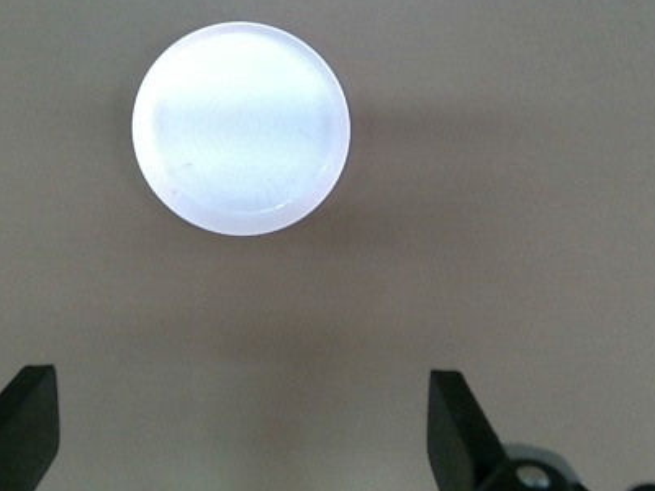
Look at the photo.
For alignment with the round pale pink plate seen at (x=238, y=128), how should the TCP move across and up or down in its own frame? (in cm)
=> Left 3.1cm, up 3.7cm.
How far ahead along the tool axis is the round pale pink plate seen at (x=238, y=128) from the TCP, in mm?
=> 397mm.
